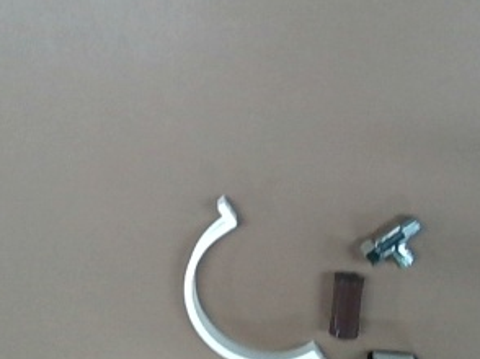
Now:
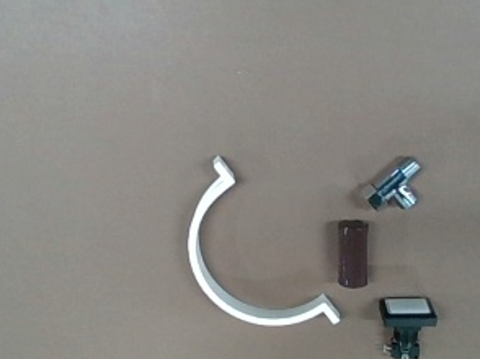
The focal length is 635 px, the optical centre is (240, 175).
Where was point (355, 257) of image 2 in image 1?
[347, 308]
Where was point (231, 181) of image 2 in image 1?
[233, 223]
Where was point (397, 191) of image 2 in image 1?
[396, 249]
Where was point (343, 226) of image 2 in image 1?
[339, 277]
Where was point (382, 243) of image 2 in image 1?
[376, 298]
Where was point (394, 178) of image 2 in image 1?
[394, 236]
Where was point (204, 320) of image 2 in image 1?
[194, 356]
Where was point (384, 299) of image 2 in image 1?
[372, 353]
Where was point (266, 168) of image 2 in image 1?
[269, 214]
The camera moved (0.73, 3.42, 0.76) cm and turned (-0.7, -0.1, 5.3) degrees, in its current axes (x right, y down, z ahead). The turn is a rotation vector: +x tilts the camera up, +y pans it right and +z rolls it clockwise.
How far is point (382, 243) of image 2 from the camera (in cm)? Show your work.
In image 1: (376, 298)
Lens distortion: small
Without the rotation = (376, 298) rotated by (0.7, 0.1, -5.3) degrees = (387, 277)
Disparity in y = 277 - 243 = 34 px
Pixels from centre = 277 - 175 = 102 px
Depth = (focal length * move down - pixels from centre * move ahead) / disparity = (635 * 3.42 - 102 * 0.76) / 34 = (2171.7 - 77.52) / 34 = 2094.18 / 34 = 61.6 cm
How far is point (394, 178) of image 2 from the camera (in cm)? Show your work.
In image 1: (394, 236)
Lens distortion: small
Without the rotation = (394, 236) rotated by (0.7, 0.1, -5.3) degrees = (400, 214)
Disparity in y = 214 - 178 = 36 px
Pixels from centre = 214 - 175 = 39 px
Depth = (focal length * move down - pixels from centre * move ahead) / disparity = (635 * 3.42 - 39 * 0.76) / 36 = (2171.7 - 29.64) / 36 = 2142.06 / 36 = 59.5 cm
